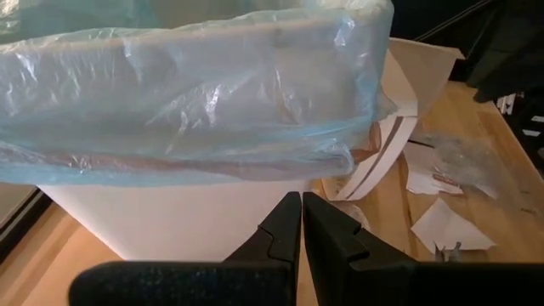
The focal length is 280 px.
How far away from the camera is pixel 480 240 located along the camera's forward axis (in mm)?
362

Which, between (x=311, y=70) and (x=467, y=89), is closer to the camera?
(x=311, y=70)

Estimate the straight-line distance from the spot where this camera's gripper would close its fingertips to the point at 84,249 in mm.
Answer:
337

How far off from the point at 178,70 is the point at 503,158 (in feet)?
1.88

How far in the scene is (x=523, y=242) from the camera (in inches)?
14.34

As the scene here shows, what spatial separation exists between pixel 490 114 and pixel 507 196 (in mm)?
217

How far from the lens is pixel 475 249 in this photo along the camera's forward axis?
1.159 ft

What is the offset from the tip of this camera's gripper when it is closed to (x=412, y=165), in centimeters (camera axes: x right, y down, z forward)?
(21.5, -0.3, 33.5)

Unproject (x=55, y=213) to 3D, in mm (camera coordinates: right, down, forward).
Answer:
(-287, 77, 358)

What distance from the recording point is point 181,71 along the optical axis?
0.09m

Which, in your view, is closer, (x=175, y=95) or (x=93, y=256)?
(x=175, y=95)

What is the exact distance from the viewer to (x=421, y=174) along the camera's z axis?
1.424 feet

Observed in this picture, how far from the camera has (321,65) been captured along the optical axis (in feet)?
0.31

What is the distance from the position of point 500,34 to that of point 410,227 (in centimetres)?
24.3

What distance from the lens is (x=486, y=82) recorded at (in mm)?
243

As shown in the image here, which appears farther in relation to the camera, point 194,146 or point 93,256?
point 93,256

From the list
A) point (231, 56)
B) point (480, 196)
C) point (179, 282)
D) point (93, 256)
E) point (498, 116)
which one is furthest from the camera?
point (498, 116)

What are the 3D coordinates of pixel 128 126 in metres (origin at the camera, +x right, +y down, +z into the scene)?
(-0.050, -0.010, 0.095)

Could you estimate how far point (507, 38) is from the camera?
239 mm

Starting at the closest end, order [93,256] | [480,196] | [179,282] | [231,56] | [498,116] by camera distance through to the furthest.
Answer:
1. [179,282]
2. [231,56]
3. [93,256]
4. [480,196]
5. [498,116]

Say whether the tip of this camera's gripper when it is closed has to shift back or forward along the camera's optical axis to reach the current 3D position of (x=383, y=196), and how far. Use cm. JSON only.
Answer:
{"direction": "forward", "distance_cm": 29.4}

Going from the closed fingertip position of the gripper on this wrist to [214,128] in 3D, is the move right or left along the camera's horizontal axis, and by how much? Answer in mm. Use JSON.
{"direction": "left", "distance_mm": 31}

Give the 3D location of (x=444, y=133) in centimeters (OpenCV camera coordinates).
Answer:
(31.8, -4.1, 50.7)

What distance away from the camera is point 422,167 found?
1.452 ft

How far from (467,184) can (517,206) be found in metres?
0.07

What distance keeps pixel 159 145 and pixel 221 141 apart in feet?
0.07

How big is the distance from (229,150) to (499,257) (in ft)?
1.36
